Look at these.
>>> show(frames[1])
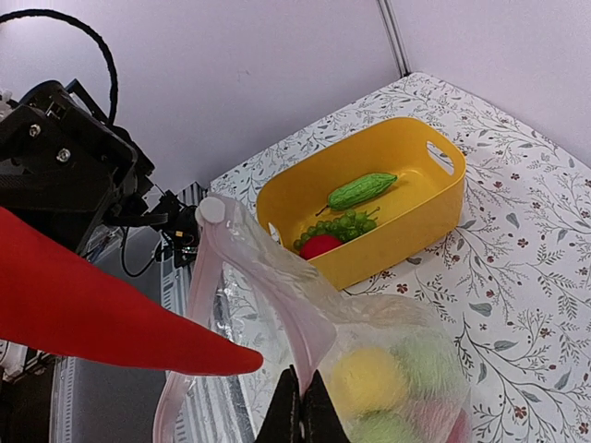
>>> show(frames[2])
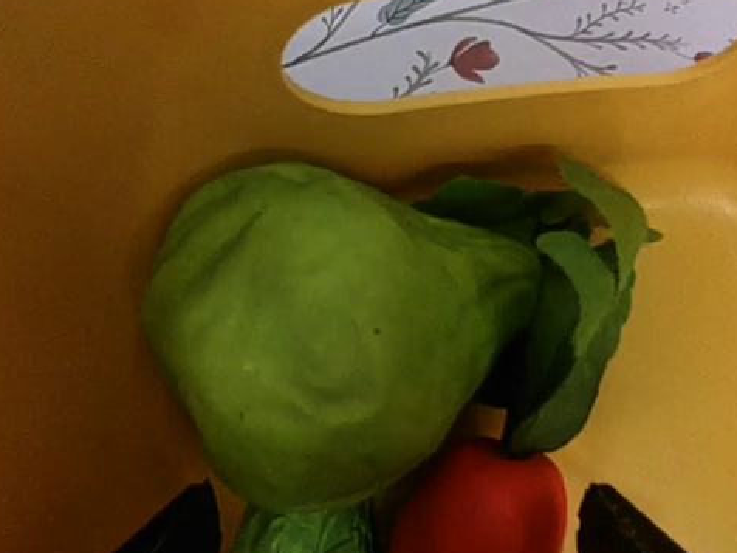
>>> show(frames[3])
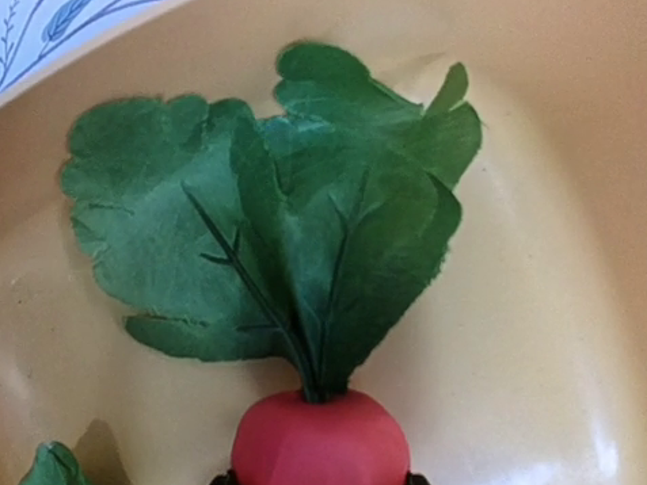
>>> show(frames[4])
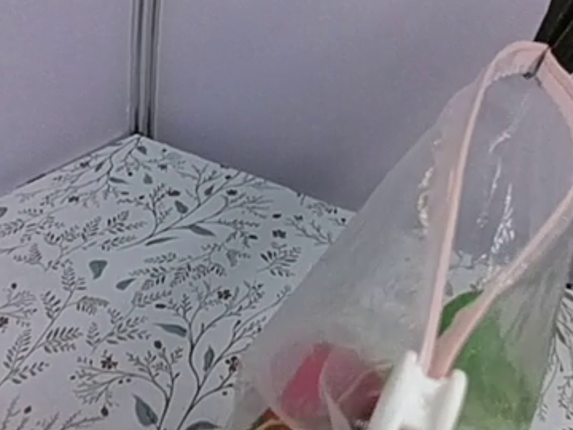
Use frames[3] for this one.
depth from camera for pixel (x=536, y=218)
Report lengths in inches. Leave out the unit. 4.7
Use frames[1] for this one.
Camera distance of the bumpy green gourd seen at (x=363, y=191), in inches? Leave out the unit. 21.5
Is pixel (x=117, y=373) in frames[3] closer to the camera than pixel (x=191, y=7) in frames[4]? Yes
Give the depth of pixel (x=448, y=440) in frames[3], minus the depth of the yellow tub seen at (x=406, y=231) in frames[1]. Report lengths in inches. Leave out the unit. -11.2
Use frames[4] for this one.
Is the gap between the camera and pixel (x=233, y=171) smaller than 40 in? Yes
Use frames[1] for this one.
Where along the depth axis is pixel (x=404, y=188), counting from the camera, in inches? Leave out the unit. 21.6
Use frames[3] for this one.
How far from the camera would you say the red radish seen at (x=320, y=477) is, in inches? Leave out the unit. 3.0
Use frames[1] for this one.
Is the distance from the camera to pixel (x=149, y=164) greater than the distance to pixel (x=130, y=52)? No
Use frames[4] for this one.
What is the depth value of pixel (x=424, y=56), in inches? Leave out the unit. 24.5
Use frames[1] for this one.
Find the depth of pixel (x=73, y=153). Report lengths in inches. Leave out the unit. 4.4
